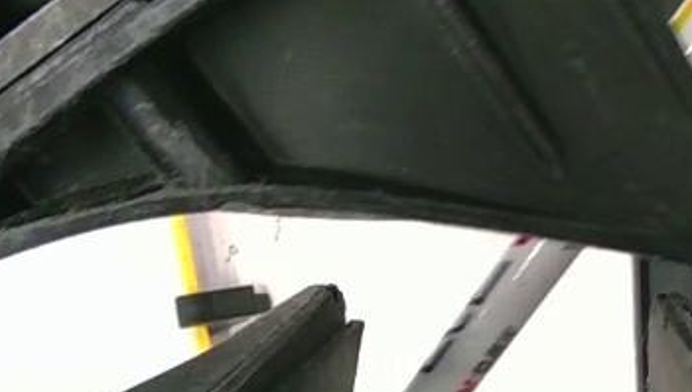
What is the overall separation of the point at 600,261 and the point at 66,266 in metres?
0.25

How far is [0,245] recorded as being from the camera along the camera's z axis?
0.12 metres

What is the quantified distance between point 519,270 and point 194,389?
2.32 inches

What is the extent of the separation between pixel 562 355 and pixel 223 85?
0.24 m

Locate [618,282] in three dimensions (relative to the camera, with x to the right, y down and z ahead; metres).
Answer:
(0.106, 0.034, 0.320)

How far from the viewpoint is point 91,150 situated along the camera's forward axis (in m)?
0.12

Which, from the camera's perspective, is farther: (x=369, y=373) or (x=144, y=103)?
(x=369, y=373)

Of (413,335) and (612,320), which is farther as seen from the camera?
(413,335)

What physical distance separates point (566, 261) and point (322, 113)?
0.05 metres

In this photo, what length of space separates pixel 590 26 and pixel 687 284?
0.745 ft

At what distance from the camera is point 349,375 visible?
0.14m

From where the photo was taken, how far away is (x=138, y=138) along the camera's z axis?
0.384 ft

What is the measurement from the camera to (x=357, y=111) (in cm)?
11.8

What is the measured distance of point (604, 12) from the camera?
0.11 meters

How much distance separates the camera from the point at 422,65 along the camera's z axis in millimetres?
115

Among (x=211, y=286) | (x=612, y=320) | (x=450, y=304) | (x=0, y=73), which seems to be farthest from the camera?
(x=211, y=286)

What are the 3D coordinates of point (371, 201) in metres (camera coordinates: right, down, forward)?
(0.004, 0.001, 0.120)

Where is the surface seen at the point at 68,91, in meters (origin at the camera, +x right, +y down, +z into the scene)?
(-0.032, -0.012, 0.109)

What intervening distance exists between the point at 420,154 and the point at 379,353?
0.25m

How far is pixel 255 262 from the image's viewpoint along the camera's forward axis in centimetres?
39.3

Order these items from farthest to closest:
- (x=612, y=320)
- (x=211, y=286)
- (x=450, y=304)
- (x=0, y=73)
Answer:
(x=211, y=286), (x=450, y=304), (x=612, y=320), (x=0, y=73)

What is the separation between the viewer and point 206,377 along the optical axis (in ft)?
0.34
